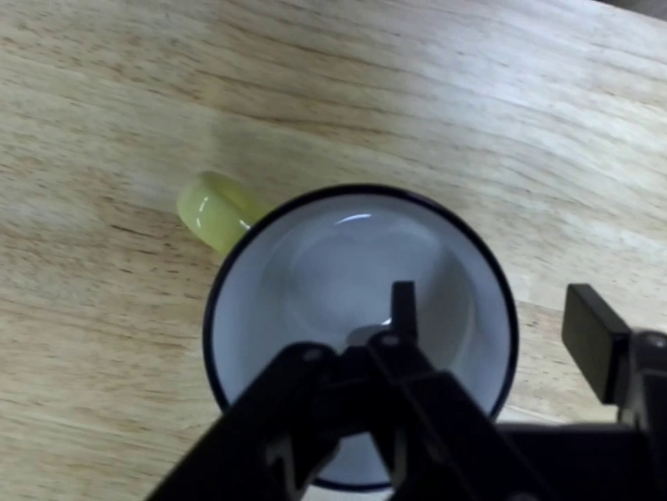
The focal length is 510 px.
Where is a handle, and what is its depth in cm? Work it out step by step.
Location: (218, 209)
Opposite edges: (193, 232), (240, 185)
Span in pixels = √((240 − 193)² + (232 − 185)²) = 66 px
Real span ≈ 2.9 cm
Distance from the camera = focal length × real span ÷ span in pixels = 510 × 2.9 ÷ 66 = 22.4 cm
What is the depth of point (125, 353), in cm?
24.0
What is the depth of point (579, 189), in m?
0.235
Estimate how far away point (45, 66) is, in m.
0.222
